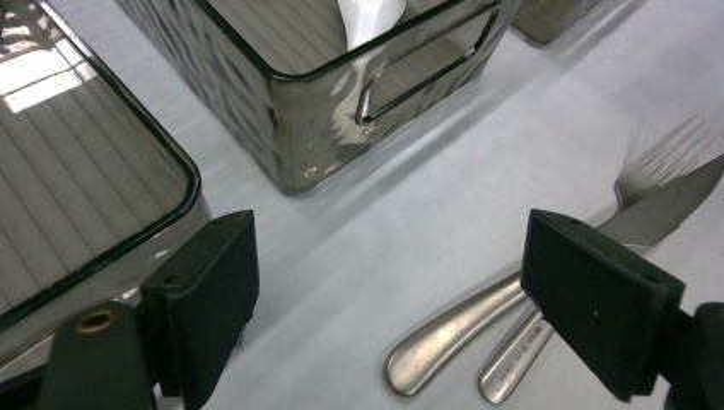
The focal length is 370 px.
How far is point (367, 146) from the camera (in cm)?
18.4
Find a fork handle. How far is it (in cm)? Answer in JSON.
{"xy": [426, 351], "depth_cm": 15.3}
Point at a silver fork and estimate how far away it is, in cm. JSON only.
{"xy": [671, 158], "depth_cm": 22.2}
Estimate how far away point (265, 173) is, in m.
0.179
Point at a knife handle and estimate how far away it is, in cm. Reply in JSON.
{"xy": [506, 369], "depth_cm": 15.5}
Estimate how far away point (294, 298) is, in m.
0.155
